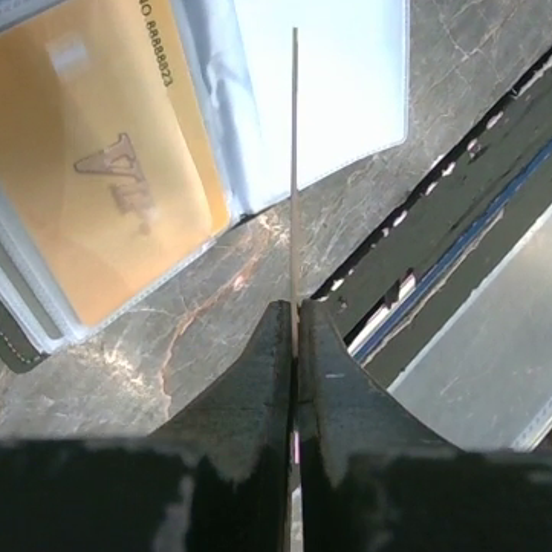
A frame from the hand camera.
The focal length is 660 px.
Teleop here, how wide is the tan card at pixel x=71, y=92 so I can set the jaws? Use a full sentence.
The real width of the tan card at pixel x=71, y=92 is roughly 5 cm.
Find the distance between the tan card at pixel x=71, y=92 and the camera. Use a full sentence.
The tan card at pixel x=71, y=92 has a depth from the camera of 15 cm.
